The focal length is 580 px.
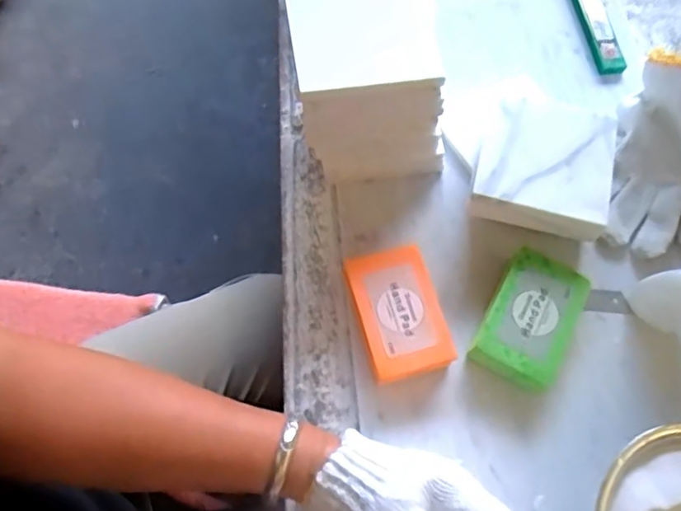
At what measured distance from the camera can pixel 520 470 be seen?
42.0 centimetres

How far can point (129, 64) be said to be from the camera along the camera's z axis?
65.29 inches

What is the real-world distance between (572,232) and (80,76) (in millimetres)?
1548

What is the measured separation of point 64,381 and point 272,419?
0.12 m

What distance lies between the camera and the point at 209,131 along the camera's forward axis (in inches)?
61.01

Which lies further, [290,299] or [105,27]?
[105,27]

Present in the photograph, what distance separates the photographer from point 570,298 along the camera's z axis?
0.44 m

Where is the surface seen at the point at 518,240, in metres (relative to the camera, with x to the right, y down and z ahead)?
(0.145, -0.012, 0.475)

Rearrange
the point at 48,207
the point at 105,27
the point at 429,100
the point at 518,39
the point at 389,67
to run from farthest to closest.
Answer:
the point at 105,27
the point at 48,207
the point at 518,39
the point at 389,67
the point at 429,100

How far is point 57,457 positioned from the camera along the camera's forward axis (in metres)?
0.32

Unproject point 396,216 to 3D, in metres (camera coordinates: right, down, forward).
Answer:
(0.049, -0.034, 0.509)

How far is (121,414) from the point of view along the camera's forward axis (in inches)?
13.23

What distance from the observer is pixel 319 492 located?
1.158ft

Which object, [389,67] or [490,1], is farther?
[490,1]

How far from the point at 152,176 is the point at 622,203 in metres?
1.25

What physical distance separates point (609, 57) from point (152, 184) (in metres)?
1.20

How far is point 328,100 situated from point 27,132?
1394mm

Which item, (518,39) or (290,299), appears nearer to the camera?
(290,299)

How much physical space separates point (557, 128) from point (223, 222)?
3.439 feet

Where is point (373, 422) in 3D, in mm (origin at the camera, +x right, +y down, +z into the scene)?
(25, 123, 429)

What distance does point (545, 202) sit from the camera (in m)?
0.44

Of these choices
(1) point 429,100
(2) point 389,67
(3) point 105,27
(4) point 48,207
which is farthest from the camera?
(3) point 105,27

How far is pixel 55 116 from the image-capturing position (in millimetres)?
1559
